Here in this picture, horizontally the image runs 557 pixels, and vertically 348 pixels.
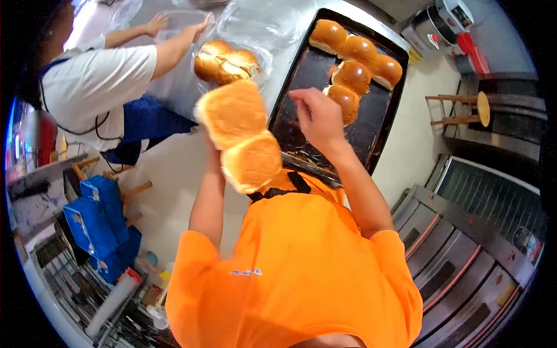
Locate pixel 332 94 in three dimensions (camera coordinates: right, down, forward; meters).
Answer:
(0.163, -0.238, 0.509)

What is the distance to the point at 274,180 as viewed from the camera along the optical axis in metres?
0.536

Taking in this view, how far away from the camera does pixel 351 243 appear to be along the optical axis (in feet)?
1.047

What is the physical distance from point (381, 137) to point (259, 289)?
61.3 cm

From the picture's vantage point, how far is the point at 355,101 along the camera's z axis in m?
0.499

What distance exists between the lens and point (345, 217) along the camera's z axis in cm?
43.3

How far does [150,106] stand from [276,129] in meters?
0.577

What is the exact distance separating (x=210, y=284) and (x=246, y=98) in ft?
1.058

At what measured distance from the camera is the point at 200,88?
0.546m

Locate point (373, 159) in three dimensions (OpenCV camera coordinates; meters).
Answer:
(0.343, -0.040, 0.595)

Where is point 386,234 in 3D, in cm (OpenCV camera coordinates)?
(24.8, 14.8, 34.7)

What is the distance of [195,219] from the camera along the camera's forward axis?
424mm

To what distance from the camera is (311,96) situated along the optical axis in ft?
0.989

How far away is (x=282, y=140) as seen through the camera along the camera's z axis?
615mm

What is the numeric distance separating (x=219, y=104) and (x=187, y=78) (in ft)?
1.753

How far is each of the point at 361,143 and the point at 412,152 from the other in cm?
223.0

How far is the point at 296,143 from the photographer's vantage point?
0.612 meters
